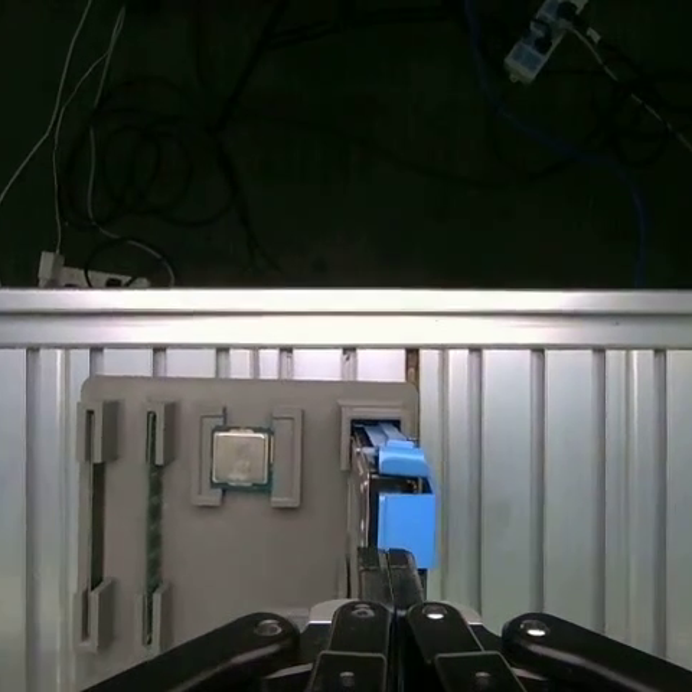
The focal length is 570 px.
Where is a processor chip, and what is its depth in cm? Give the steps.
Location: (242, 457)
Edges: (242, 428), (242, 486)
Apparent size = 486 - 428 = 58 px
True size: about 3.4 cm
Depth = focal length * true size / apparent size = 570 * 3.4 / 58 = 33.4 cm
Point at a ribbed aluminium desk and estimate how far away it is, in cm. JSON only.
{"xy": [614, 476], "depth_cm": 36.3}
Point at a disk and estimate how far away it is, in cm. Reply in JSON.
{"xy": [397, 496], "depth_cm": 20.1}
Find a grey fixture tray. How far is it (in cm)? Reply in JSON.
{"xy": [240, 557], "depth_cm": 35.0}
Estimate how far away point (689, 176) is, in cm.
121.1
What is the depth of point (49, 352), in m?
0.36
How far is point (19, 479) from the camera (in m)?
0.36
